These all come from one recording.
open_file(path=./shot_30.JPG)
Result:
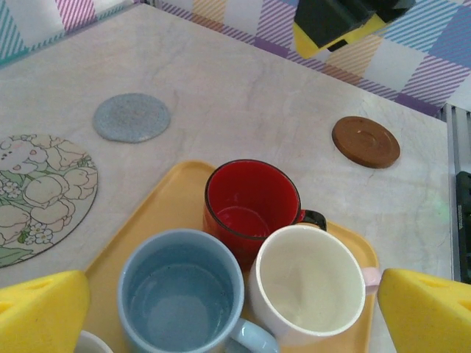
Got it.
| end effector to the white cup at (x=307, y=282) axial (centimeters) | 13 |
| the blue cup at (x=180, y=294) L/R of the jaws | left |
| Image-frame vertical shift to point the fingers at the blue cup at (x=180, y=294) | down |
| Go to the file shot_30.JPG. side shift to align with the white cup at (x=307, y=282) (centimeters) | 7 right |
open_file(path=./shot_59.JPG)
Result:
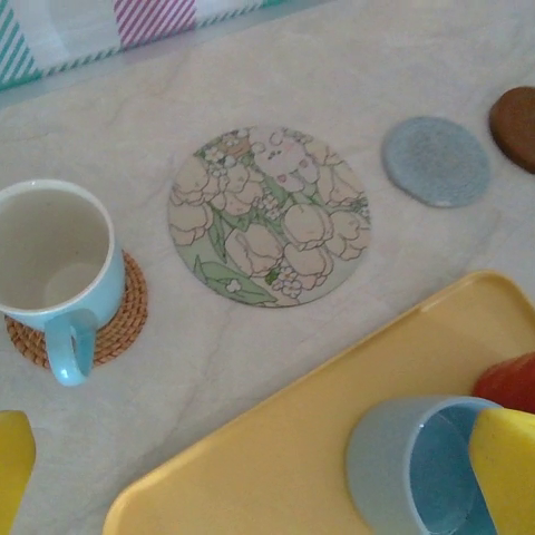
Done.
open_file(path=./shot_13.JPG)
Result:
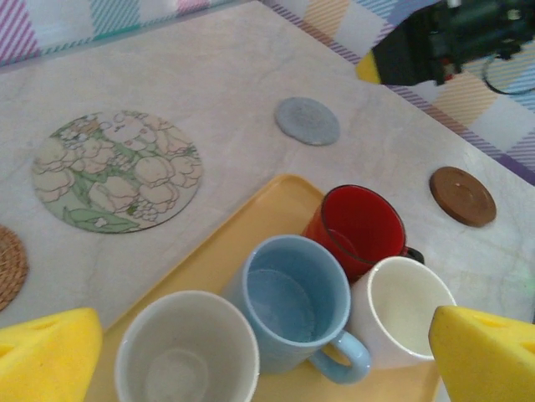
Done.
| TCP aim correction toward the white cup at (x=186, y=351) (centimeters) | 7 left, 16 down |
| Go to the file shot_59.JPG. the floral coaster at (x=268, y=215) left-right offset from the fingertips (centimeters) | 2 right |
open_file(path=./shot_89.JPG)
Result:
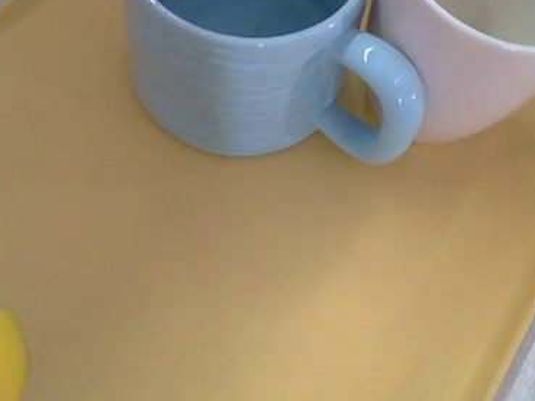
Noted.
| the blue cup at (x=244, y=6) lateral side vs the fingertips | left |
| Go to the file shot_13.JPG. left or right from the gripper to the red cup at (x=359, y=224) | right |
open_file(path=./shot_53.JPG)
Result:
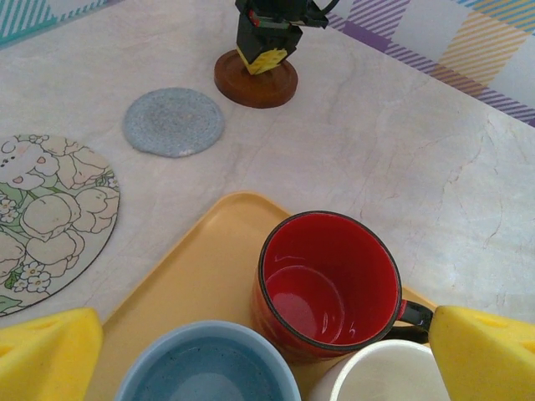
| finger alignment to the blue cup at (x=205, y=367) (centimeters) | 4 left, 13 down |
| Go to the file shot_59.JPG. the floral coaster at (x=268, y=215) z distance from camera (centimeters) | 39 |
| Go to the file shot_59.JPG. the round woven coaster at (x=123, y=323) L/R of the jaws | left |
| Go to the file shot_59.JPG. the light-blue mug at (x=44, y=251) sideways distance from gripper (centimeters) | 15 left |
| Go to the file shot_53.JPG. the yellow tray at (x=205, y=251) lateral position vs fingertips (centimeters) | 5 left |
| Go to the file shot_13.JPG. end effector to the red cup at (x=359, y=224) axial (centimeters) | 25 |
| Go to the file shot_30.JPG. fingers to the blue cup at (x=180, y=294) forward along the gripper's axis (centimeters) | 13 |
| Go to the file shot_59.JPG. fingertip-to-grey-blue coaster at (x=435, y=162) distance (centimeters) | 41 |
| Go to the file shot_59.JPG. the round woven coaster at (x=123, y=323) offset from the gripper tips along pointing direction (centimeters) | 22 |
